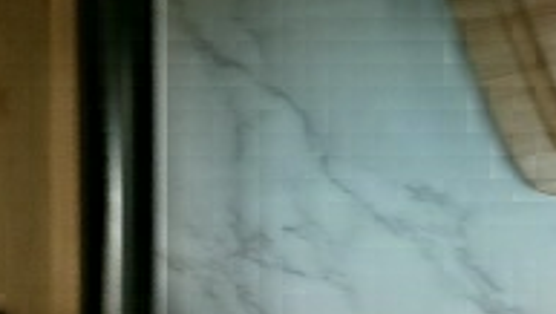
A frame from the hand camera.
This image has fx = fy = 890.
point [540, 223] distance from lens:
31.9 centimeters.
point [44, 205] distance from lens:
32.8 centimeters.
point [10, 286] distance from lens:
30.7 centimeters.
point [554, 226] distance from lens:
31.7 centimeters.
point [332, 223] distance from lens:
33.8 centimeters.
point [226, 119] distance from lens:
34.7 centimeters.
